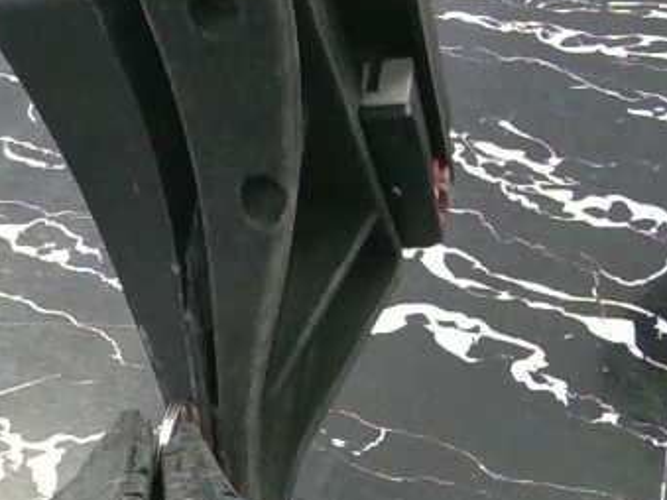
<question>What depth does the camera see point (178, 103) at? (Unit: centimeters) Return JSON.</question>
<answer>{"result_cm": 13.5}</answer>
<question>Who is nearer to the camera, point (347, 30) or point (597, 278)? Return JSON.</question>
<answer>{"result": "point (347, 30)"}</answer>
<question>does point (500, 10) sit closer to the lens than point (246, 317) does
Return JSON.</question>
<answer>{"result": false}</answer>
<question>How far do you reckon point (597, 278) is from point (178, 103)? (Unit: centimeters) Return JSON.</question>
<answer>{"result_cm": 27.5}</answer>
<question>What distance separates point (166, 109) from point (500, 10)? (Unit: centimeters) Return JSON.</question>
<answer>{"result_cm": 44.5}</answer>
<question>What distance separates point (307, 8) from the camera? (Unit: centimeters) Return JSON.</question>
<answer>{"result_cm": 13.2}</answer>
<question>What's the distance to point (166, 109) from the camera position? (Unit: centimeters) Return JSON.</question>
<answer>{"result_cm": 14.5}</answer>
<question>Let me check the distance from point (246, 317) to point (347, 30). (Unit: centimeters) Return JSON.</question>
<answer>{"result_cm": 5.5}</answer>
